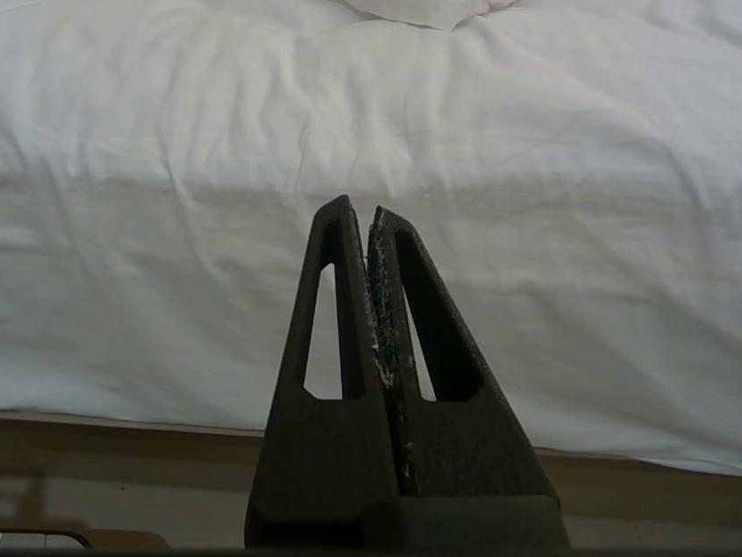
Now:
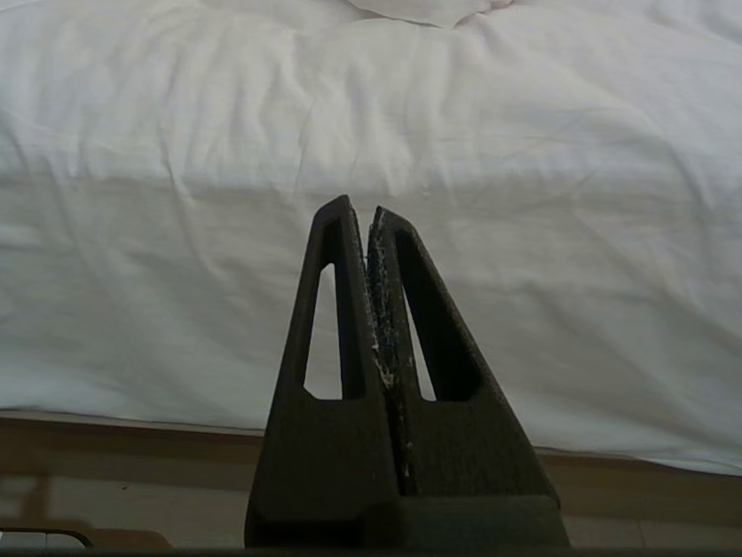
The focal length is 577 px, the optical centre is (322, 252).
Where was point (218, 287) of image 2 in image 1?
[218, 288]
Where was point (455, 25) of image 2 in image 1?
[454, 27]
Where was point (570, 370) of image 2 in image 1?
[568, 371]
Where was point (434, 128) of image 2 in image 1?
[433, 130]
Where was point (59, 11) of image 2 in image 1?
[59, 13]
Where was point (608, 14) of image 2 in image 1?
[606, 16]
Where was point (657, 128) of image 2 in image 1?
[655, 130]
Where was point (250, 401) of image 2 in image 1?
[249, 401]
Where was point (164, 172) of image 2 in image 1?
[164, 174]
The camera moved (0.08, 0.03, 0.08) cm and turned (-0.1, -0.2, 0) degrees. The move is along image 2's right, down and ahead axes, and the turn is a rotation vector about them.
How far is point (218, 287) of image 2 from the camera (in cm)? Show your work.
Match in image 1: (218, 288)
Lens distortion: small
Corrected for the turn = (218, 288) rotated by (0.1, 0.2, 0) degrees = (220, 287)
Disparity in x = 220 - 218 = 2 px, too small to triangulate
Estimated depth: about 35.9 cm
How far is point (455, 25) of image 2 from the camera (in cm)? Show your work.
Match in image 1: (454, 27)
Lens distortion: small
Corrected for the turn = (454, 27) rotated by (0.1, 0.2, 0) degrees = (456, 26)
Disparity in x = 456 - 455 = 1 px, too small to triangulate
Estimated depth: about 36.6 cm
